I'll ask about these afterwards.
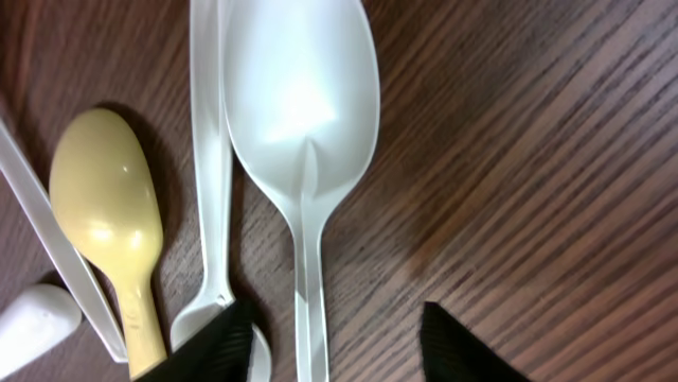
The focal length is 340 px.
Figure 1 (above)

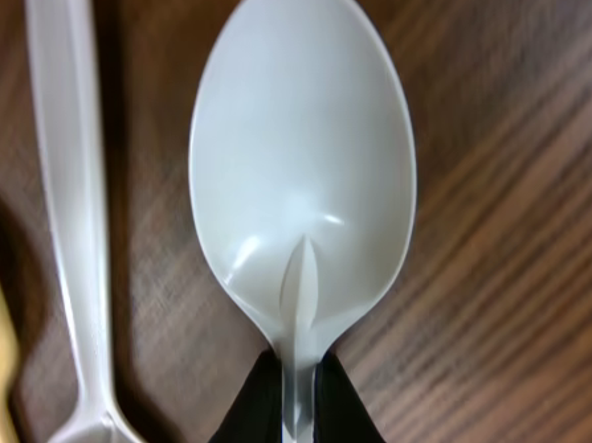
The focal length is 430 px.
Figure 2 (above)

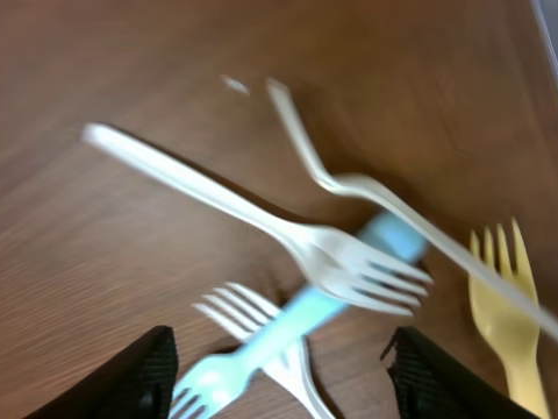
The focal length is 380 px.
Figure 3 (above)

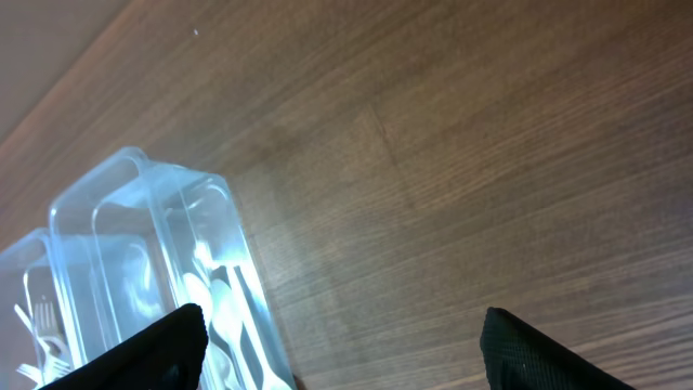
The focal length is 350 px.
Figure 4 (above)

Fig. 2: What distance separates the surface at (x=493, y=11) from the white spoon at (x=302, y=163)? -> About 4.0 cm
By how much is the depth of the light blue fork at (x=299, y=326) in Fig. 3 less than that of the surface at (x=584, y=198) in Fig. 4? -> 5.9 cm
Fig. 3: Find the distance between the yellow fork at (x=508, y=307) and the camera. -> About 15.1 cm
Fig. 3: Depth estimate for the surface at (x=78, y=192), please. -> About 18.8 cm
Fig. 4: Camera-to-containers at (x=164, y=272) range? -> About 37.9 cm
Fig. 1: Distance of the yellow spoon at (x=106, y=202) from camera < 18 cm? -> Yes
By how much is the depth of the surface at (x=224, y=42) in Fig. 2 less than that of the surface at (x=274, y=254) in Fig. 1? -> 3.7 cm
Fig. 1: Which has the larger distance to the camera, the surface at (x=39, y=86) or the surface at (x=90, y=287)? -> The surface at (x=90, y=287)
